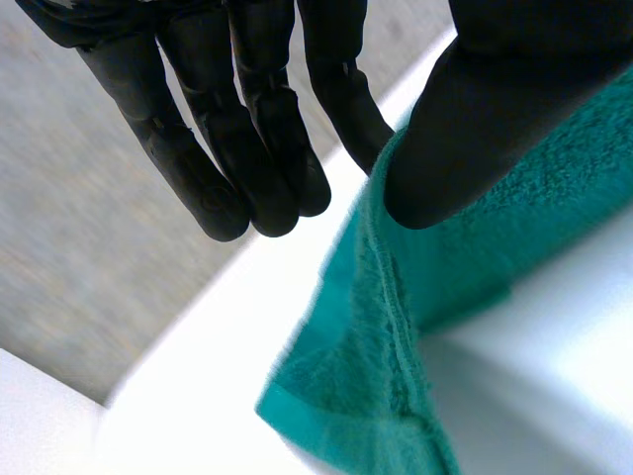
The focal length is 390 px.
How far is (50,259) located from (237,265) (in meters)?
0.25

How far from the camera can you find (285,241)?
52.7cm

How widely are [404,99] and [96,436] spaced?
660 mm

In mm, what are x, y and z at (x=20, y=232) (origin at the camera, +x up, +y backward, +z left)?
(12, -511, 395)

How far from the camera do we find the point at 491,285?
221 millimetres

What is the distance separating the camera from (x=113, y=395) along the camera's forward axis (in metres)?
0.56

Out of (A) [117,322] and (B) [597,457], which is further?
(A) [117,322]

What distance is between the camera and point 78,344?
0.57m

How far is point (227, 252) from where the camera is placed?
2.026ft

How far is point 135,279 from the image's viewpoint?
577 millimetres

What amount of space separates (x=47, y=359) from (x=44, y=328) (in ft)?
0.16

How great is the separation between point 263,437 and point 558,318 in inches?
8.15

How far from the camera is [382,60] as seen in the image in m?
0.65

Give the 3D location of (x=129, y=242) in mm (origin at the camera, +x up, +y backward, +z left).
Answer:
(-3, -564, 275)

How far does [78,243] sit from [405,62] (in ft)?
1.94

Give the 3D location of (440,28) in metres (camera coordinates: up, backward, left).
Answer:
(0.373, -0.675, -0.216)

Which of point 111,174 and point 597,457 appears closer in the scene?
point 597,457

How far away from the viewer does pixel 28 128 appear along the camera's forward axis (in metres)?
0.49

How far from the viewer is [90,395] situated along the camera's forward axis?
0.58 metres

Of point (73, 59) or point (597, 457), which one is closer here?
point (597, 457)

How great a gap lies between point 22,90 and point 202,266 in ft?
1.06
